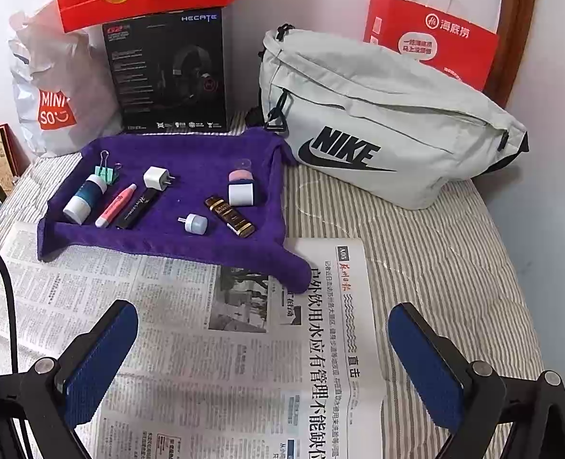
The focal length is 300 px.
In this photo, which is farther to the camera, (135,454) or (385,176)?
(385,176)

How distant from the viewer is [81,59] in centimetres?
35.1

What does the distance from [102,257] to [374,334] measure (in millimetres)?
340

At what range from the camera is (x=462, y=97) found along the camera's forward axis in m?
0.313

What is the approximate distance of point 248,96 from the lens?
553mm

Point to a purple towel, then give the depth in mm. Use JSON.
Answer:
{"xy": [205, 154], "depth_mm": 449}

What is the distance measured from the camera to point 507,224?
517mm

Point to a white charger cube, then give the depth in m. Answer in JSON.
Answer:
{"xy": [155, 177], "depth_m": 0.386}

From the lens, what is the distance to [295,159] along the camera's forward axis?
450 mm

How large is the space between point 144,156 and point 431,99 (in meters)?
0.449

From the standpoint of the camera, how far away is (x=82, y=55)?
351 mm

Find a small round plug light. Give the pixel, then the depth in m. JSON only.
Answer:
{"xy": [195, 223], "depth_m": 0.346}

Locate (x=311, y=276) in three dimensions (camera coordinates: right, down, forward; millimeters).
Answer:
(31, 51, 313)

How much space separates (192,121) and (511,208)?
2.242 ft

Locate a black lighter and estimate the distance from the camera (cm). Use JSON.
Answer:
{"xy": [135, 208], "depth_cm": 36.6}

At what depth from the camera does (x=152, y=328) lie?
0.916 feet

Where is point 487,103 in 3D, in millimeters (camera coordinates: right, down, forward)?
(284, -167, 305)

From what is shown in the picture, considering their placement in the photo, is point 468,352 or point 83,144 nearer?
point 468,352

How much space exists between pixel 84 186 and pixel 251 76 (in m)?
0.370

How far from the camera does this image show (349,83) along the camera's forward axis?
0.376m

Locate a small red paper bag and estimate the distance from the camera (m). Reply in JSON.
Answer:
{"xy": [432, 36], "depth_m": 0.358}

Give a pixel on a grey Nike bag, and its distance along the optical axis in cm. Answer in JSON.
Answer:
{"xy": [377, 131], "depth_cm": 35.7}

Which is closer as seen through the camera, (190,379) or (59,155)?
(190,379)
